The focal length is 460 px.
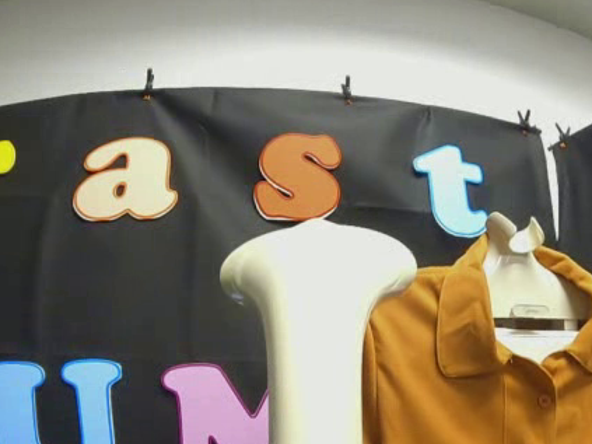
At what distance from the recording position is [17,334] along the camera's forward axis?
0.80m

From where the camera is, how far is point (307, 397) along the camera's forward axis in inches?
5.08

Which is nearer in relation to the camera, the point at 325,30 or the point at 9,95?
the point at 9,95

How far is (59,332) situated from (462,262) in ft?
2.52

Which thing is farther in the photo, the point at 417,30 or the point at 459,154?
the point at 417,30

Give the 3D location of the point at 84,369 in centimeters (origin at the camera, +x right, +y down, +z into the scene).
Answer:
(-42.8, 30.7, 80.1)

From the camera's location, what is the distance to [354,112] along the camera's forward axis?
120.6 centimetres

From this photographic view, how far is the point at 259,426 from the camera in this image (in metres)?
0.83

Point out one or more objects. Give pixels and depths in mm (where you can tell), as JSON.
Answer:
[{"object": "hanger", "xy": [528, 303]}, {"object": "steamer", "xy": [311, 443], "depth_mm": 117}]

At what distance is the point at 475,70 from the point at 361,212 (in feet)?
2.61

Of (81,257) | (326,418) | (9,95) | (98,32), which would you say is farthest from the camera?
(98,32)

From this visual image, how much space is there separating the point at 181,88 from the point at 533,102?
1.11m

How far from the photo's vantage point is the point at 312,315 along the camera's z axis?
0.15m

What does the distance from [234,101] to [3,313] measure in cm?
77.5

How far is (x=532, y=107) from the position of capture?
1.38m

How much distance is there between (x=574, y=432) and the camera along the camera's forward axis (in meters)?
0.36

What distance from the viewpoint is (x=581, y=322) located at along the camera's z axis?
438mm

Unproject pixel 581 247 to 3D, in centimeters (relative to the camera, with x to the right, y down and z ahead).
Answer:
(81.0, 2.8, 114.2)
